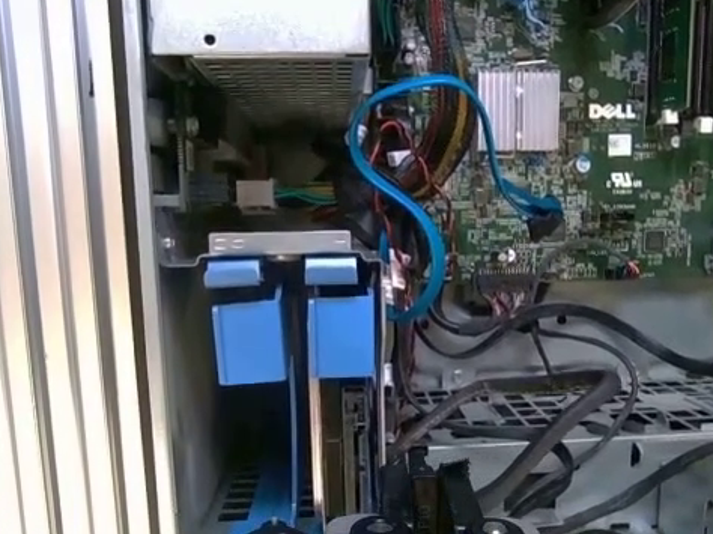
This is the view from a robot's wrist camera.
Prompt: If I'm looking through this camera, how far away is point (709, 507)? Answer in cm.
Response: approx. 22.1 cm

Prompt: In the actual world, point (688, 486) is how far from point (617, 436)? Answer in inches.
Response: approx. 1.3 in

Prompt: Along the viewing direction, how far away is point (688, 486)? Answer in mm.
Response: approx. 239 mm

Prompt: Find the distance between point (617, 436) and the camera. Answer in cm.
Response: approx. 26.0 cm

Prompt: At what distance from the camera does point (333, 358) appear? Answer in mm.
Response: approx. 191 mm

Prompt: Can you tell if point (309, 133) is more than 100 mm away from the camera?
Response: yep

